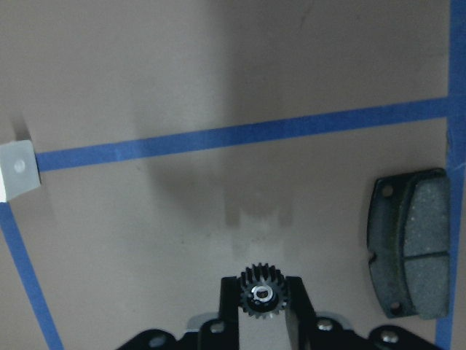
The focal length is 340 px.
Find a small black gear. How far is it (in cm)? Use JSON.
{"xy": [263, 284], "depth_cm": 14.8}
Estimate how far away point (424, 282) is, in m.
0.184
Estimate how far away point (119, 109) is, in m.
0.166
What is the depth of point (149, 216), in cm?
18.4
